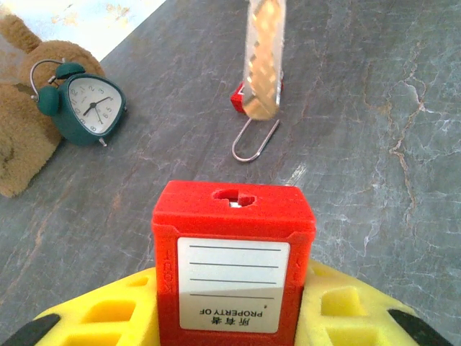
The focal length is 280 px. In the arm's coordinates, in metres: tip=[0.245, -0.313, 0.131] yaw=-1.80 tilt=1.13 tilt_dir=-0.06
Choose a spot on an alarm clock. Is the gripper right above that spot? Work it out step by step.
Alarm clock: pixel (90, 109)
Spot straight below the gripper: (230, 278)
Gap right in the image ≈ -0.219 m
Gap up in the image ≈ 0.258 m
Image right, in the arm's axes = (cos(yaw), sin(yaw)) = (cos(-1.80), sin(-1.80)) = (-0.227, -0.974)
Image up, in the arm's axes = (-sin(yaw), cos(yaw)) = (0.974, -0.227)
Move = gap right · image right + gap up · image up = -0.219 · (-0.227, -0.974) + 0.258 · (0.974, -0.227) = (0.301, 0.155) m
New position = tip + move = (0.245, -0.313) + (0.301, 0.155) = (0.546, -0.158) m
Distance to move = √(0.301² + 0.155²) = 0.339 m
Lined up (within 0.02 m)? 0.339 ≥ 0.02, so no
